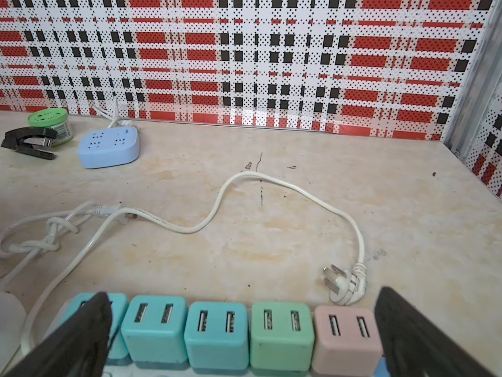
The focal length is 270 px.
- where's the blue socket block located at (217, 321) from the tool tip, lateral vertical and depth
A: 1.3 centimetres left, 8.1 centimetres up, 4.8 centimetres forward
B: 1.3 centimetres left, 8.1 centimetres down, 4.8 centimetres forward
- B: 1.3 centimetres left, 8.1 centimetres down, 4.8 centimetres forward
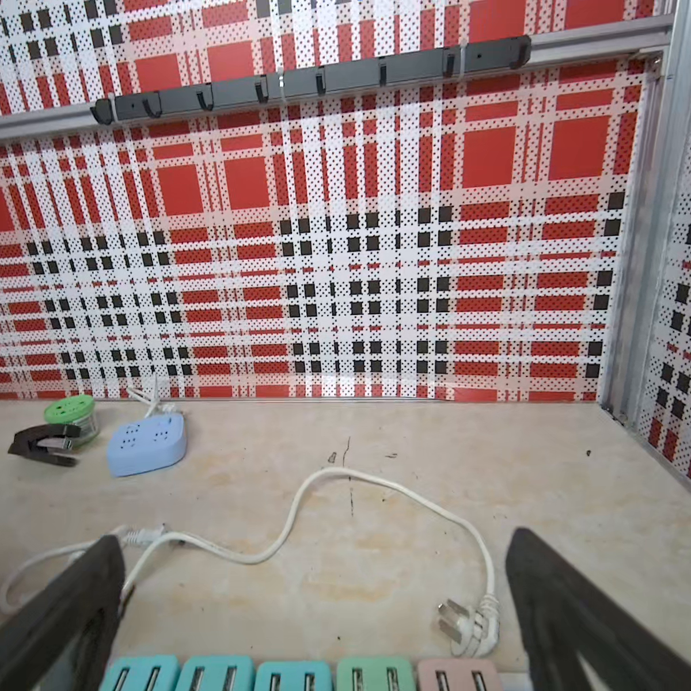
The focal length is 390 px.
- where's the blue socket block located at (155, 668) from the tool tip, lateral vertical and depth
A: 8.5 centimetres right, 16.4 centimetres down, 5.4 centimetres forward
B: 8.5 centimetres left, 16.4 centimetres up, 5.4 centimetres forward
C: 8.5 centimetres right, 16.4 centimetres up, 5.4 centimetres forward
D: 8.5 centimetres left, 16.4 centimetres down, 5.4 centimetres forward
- D: 8.5 centimetres left, 16.4 centimetres down, 5.4 centimetres forward
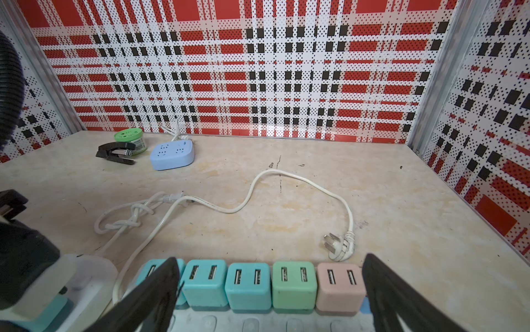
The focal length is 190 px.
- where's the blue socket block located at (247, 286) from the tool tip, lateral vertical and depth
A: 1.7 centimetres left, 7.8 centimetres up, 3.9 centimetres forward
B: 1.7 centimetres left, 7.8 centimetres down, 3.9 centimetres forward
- B: 1.7 centimetres left, 7.8 centimetres down, 3.9 centimetres forward
